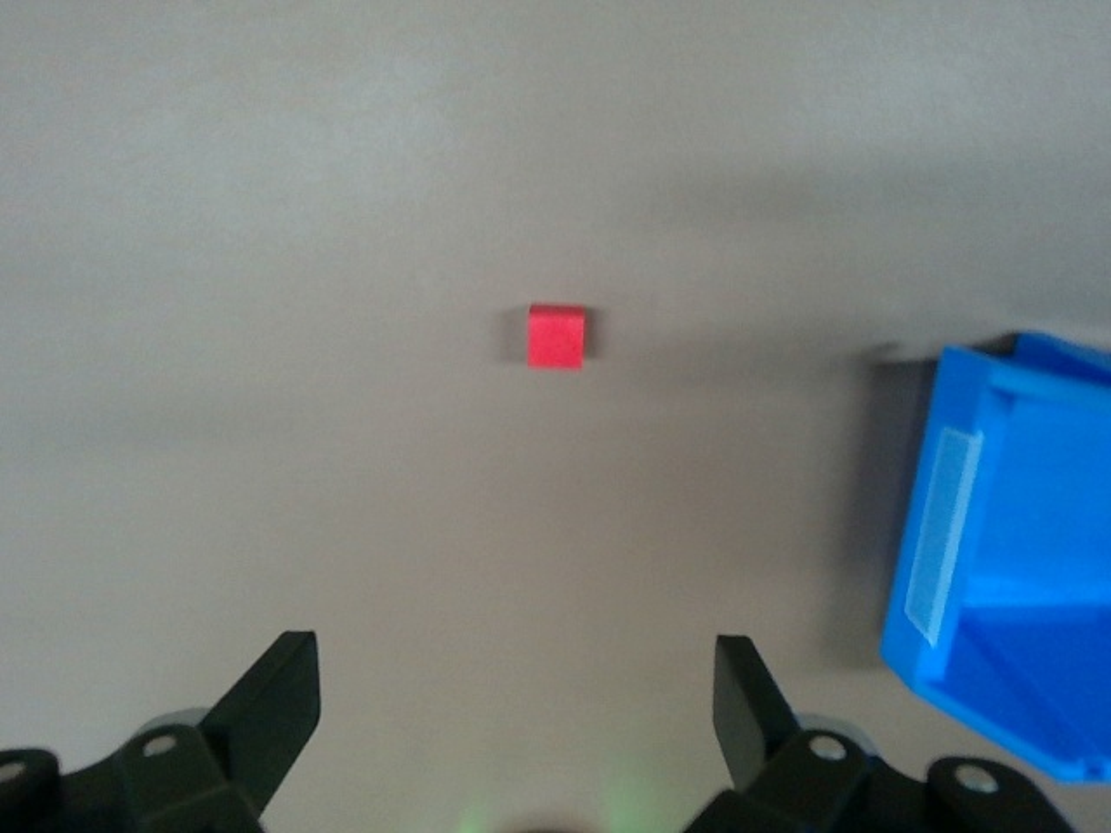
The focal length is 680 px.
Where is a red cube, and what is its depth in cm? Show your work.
Location: (558, 328)
Endpoints: (557, 306), (557, 368)
Apparent size = 368 - 306 = 62 px
Real size: about 3.9 cm
Depth = focal length * real size / apparent size = 680 * 3.9 / 62 = 42.8 cm
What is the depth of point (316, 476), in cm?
48.1
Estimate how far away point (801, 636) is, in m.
0.526
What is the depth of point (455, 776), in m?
0.579
